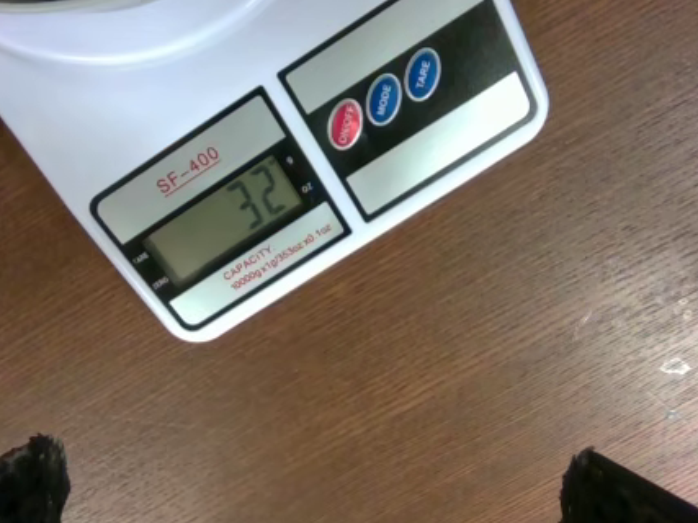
[request] Compared with the jaws, is the display located at x=255, y=200 on the left or the right?
[reply] left
[request] Could you estimate how far the scale located at x=242, y=125 is from the fingertips of the gripper? [centimeters]
[reply] 11.5 centimeters
[request] Work out whether, in its camera frame, the gripper shifts up or down to point straight at the display located at x=255, y=200.
[reply] up
